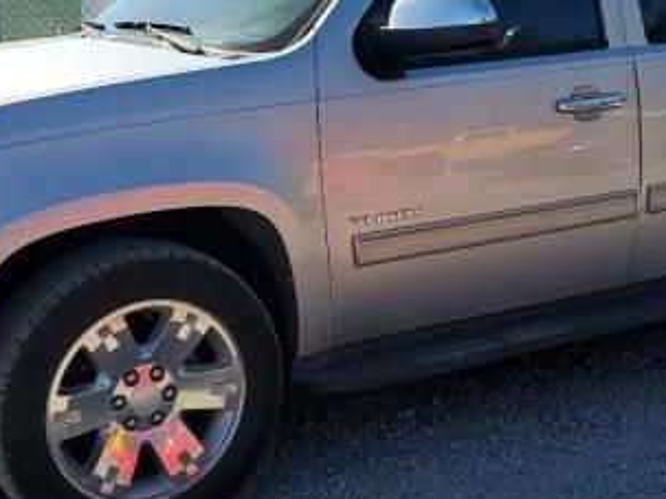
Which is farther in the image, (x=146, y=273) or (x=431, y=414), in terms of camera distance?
(x=431, y=414)

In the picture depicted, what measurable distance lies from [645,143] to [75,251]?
2007 mm

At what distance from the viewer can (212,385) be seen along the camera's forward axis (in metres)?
3.02

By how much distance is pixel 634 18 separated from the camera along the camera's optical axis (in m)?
3.69

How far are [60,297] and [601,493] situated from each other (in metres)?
1.76

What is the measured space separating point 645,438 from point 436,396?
2.54ft

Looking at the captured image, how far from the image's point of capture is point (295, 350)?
3.25m

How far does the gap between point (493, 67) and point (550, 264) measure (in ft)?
2.34

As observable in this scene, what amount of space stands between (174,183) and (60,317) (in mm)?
467

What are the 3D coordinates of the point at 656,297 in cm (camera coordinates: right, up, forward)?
(119, -18, 390)

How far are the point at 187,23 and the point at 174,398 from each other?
4.34 ft

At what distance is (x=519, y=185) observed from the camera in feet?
11.2

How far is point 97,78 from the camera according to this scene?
2.93 metres

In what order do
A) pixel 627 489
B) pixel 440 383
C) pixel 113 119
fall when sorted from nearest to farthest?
pixel 113 119 → pixel 627 489 → pixel 440 383

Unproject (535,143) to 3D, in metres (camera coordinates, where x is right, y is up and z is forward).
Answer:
(0.66, 0.34, 3.42)

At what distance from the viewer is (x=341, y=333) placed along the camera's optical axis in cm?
328

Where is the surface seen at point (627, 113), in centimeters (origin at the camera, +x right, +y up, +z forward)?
(101, 47, 362)

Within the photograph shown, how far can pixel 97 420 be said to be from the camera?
2.87 m

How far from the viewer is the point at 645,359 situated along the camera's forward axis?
4406mm

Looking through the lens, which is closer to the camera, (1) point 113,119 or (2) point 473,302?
(1) point 113,119

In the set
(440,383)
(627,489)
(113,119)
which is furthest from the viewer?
(440,383)

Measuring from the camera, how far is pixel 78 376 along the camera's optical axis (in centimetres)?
289

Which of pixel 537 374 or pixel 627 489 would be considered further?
pixel 537 374
